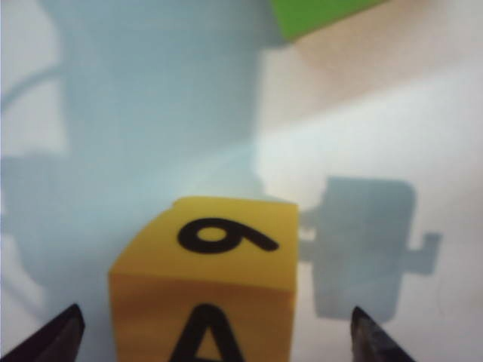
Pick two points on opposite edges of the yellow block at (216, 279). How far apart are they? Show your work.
Real size: about 4.8 cm
Endpoints: (109, 279), (296, 279)
Size in pixels = 296 - 109 = 187 px
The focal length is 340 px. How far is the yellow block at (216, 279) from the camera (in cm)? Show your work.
Distance from the camera = focal length * real size / size in pixels = 340 * 4.8 / 187 = 8.7 cm
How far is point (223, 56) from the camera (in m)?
0.114
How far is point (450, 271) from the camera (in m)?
0.130
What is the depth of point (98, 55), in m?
0.120
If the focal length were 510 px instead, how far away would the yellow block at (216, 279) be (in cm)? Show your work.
Distance from the camera = focal length * real size / size in pixels = 510 * 4.8 / 187 = 13.1 cm
